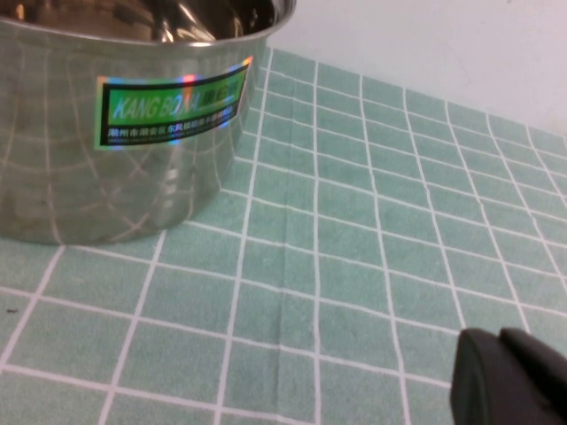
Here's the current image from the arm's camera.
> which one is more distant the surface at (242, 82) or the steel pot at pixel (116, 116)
surface at (242, 82)
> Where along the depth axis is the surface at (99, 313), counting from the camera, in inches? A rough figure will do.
10
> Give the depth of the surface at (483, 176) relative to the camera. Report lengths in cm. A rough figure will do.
49
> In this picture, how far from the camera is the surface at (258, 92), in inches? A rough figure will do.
19
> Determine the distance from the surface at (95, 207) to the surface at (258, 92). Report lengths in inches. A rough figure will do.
9
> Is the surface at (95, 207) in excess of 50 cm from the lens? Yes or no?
No.
